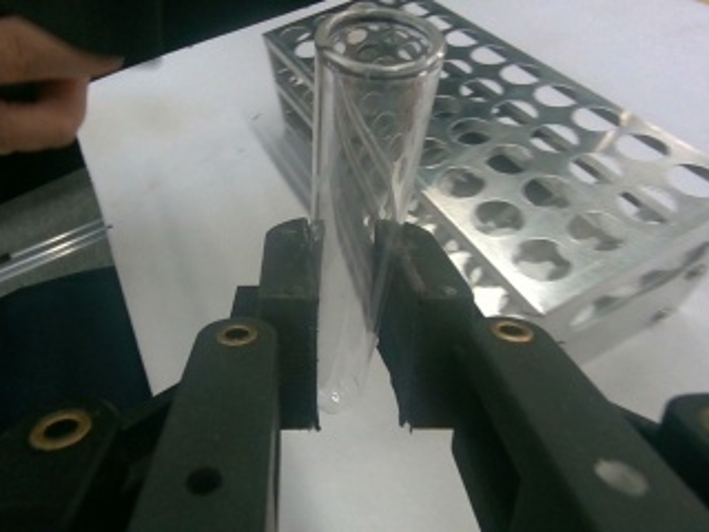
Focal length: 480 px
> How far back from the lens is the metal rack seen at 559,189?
approx. 190 mm
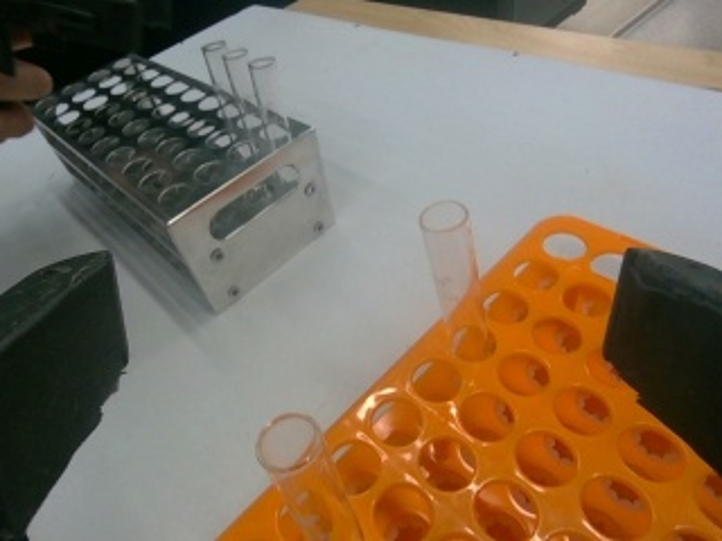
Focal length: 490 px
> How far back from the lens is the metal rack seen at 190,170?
approx. 268 mm
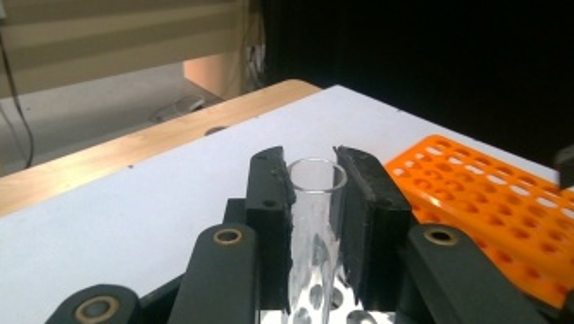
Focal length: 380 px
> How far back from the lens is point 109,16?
approx. 1425 mm
